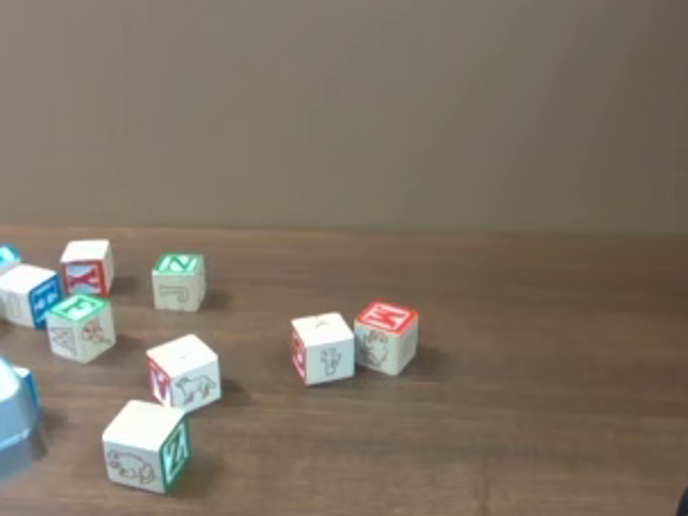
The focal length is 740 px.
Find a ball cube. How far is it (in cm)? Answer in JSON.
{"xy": [384, 328], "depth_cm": 43.3}
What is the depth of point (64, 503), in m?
0.346
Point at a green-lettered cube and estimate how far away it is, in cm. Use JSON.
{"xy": [78, 319], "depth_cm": 44.2}
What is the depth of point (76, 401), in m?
0.417
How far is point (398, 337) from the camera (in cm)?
43.1
